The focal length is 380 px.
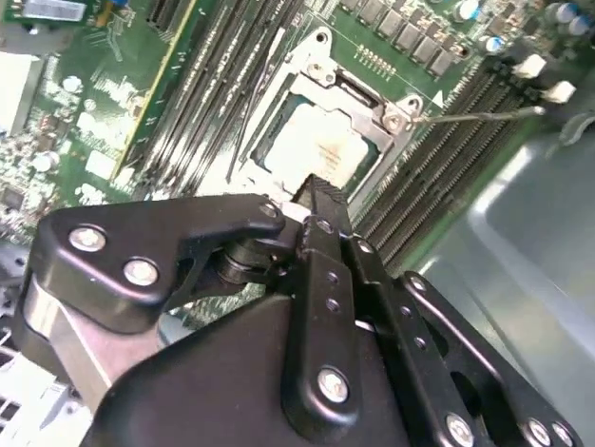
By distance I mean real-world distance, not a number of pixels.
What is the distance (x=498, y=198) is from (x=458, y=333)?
0.13 metres

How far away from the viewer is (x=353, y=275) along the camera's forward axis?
0.12 metres

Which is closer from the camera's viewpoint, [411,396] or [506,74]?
[411,396]

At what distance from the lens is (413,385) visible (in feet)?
0.25

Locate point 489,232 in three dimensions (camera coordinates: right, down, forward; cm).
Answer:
(10.1, 0.5, 19.8)

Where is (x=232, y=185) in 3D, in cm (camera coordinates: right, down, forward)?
(-3.6, -2.1, 20.7)

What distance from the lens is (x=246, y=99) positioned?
7.43 inches

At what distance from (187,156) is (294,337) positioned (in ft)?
0.49

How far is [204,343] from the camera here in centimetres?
6.9

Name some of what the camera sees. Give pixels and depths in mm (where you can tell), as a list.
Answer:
- thin metal rod [488, 116]
- cpu [315, 147]: 195 mm

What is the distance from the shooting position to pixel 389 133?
195 millimetres

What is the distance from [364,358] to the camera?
0.282 feet

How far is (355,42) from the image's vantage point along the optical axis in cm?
17.9

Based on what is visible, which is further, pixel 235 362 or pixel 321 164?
pixel 321 164

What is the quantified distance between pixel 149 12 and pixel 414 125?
13.7cm

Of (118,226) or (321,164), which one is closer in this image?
(118,226)

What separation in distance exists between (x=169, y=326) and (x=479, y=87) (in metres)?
0.25

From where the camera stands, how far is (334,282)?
95 mm
